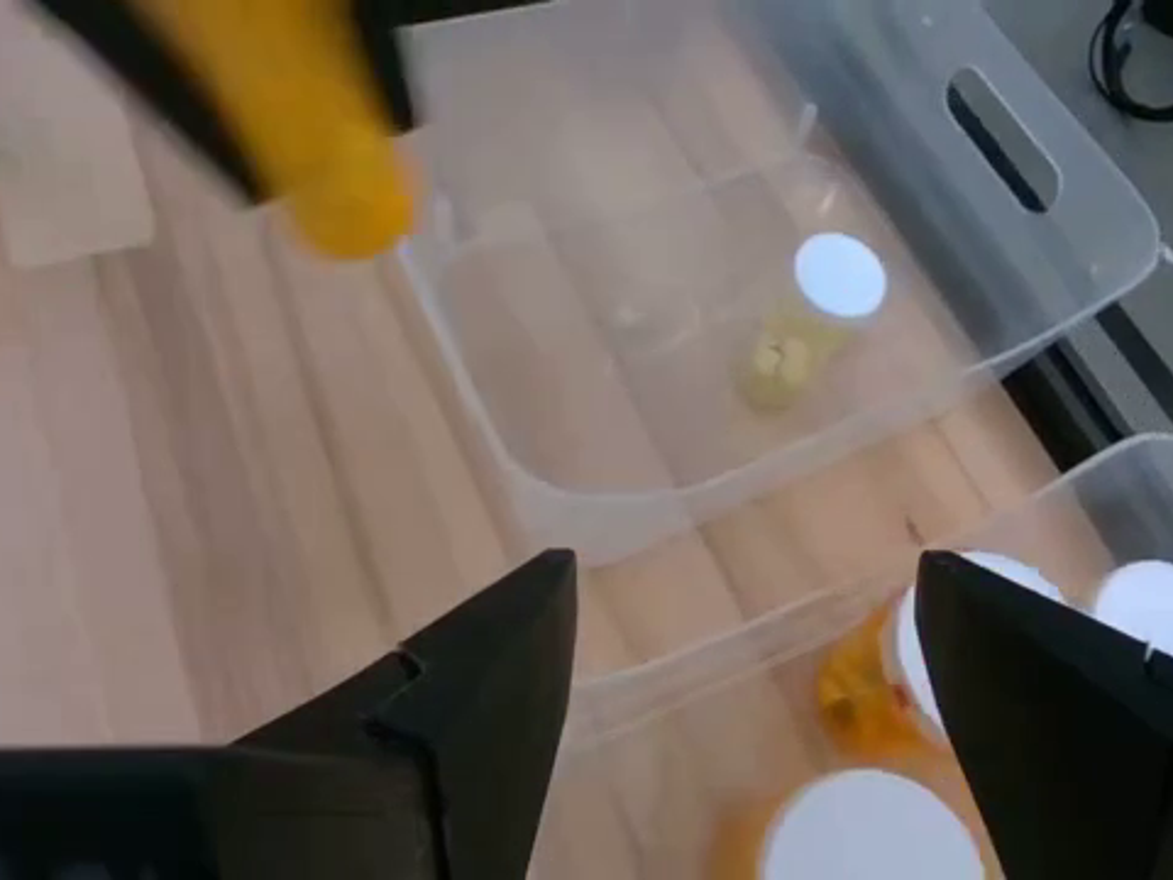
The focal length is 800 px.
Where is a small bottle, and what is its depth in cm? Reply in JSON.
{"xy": [829, 304], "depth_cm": 21.2}
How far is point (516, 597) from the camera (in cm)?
8.7
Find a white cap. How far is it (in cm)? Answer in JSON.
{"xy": [863, 827], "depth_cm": 15.1}
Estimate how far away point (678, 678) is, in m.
0.227
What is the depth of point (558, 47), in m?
0.323
